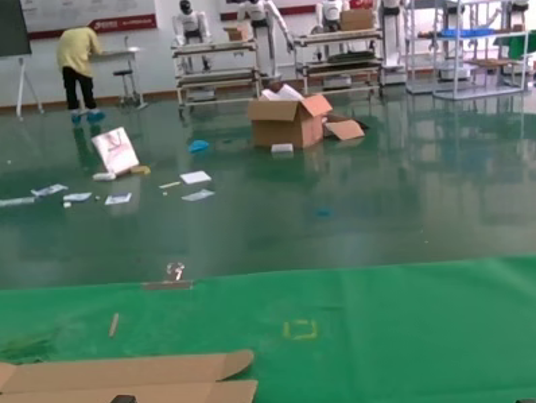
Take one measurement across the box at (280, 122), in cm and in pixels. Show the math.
True size: about 63.3 cm
Endpoints: (253, 125), (322, 120)
Apparent size = sqrt((322 - 253)^2 + (125 - 120)^2) = 69 px
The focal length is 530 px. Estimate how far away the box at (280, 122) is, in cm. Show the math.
Distance = focal length * true size / apparent size = 530 * 63.3 / 69 = 486.2 cm
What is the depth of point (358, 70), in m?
6.76
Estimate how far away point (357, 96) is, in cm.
681.5
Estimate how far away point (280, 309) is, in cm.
67.4
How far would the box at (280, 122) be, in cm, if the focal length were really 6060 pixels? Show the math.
Distance = focal length * true size / apparent size = 6060 * 63.3 / 69 = 5559.4 cm
